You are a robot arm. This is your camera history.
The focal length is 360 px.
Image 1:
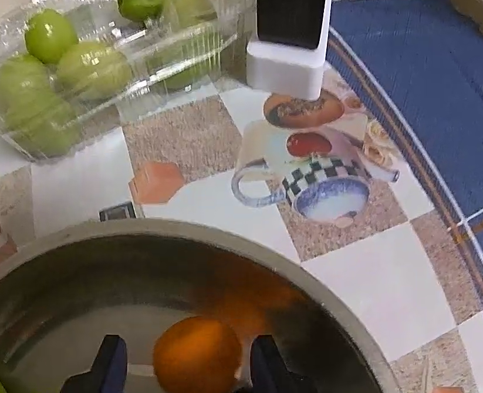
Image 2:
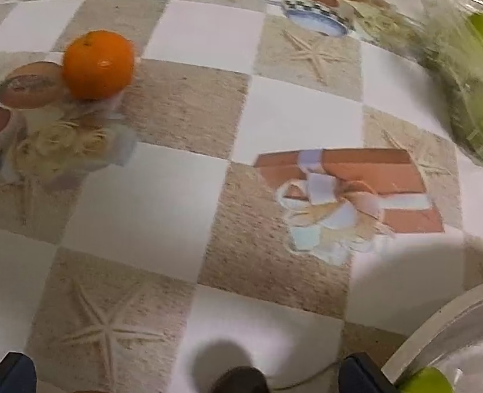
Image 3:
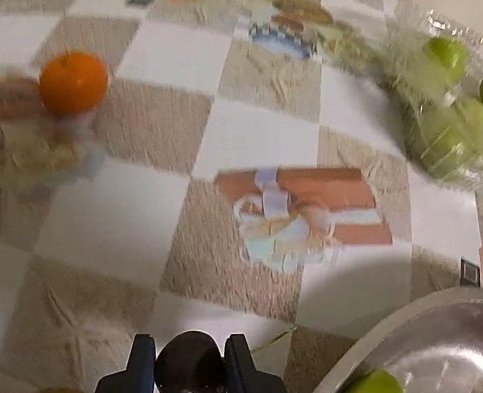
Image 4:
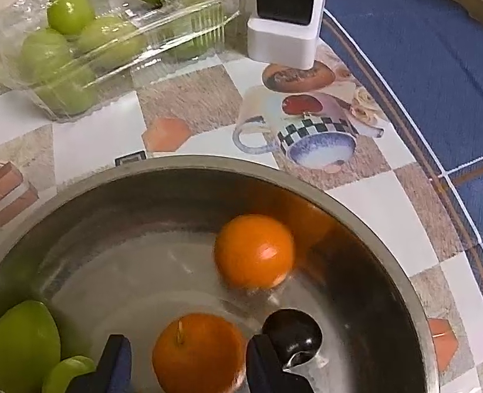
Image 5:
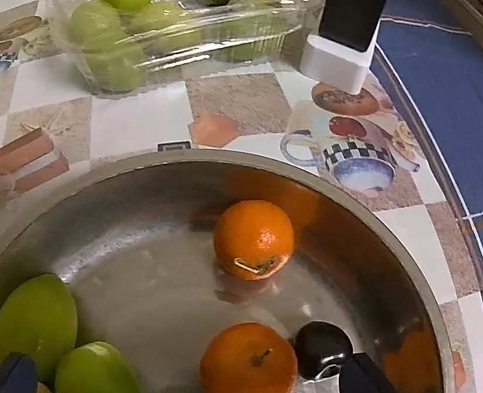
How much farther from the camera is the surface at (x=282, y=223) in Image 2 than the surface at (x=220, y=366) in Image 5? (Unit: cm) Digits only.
3.8

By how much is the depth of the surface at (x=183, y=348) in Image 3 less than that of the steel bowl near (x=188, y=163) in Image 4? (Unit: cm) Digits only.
6.5

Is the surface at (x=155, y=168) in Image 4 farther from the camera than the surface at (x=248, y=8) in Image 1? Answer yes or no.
no

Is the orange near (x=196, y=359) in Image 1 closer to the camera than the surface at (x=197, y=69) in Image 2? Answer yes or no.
yes

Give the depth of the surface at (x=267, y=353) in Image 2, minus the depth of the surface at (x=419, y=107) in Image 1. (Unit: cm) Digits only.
-8.8

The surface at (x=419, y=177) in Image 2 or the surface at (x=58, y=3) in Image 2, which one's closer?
surface at (x=419, y=177) in Image 2

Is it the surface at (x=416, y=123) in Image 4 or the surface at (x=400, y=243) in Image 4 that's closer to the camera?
surface at (x=400, y=243) in Image 4

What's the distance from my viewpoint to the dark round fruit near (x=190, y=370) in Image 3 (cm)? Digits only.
10.6

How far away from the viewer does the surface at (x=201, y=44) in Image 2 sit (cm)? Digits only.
21.0

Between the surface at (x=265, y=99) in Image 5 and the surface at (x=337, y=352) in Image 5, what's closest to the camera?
surface at (x=337, y=352) in Image 5

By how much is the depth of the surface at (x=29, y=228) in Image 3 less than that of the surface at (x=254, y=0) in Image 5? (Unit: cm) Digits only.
7.9

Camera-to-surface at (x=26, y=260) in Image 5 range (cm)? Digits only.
14.9

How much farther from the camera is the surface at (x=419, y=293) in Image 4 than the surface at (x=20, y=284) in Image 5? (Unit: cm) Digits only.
2.5

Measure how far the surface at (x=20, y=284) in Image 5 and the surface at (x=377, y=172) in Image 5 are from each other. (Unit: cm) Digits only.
21.4

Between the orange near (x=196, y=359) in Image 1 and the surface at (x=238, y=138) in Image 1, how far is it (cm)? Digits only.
13.2

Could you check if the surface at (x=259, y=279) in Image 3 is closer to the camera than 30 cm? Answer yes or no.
yes

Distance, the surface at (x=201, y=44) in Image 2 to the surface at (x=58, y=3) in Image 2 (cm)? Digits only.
13.1

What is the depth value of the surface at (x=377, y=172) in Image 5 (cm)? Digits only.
21.9

